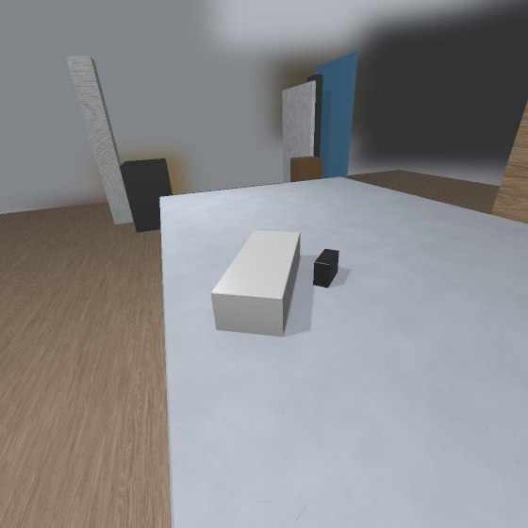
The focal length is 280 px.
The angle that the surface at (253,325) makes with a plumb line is 0 deg.
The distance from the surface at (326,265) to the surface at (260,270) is 103 millimetres.
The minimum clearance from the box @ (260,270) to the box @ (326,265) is 28 millimetres.
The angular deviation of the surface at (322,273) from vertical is 0 deg.
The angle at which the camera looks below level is 26 deg.
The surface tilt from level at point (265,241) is 0 deg.
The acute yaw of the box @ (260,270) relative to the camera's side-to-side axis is 78 deg.
